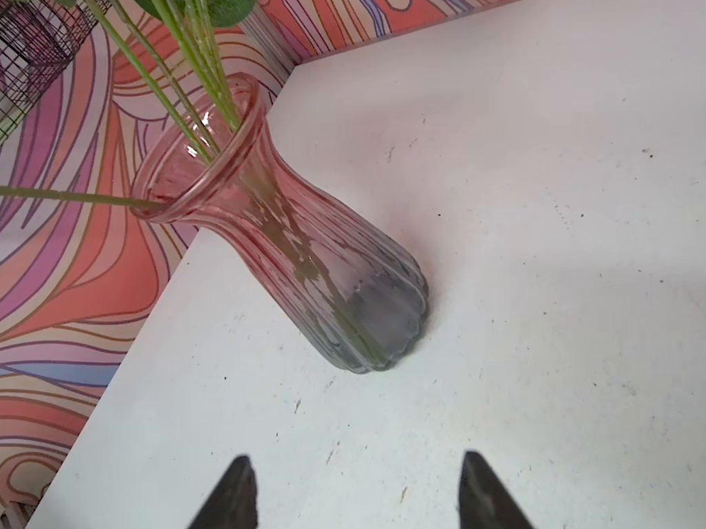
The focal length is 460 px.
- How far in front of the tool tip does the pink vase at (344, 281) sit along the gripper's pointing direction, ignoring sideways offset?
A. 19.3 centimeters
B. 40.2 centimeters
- A
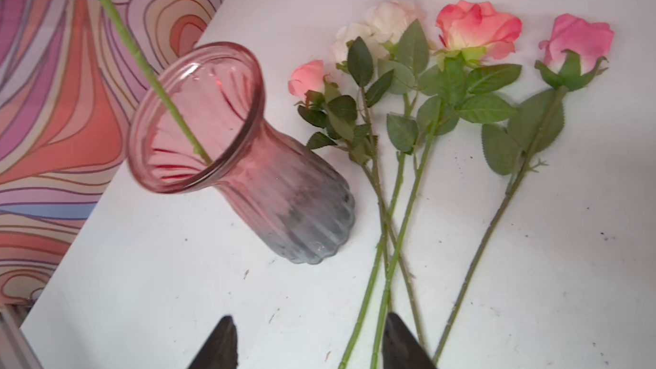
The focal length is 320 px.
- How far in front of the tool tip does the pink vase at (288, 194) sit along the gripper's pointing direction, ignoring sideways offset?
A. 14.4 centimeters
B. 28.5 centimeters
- A
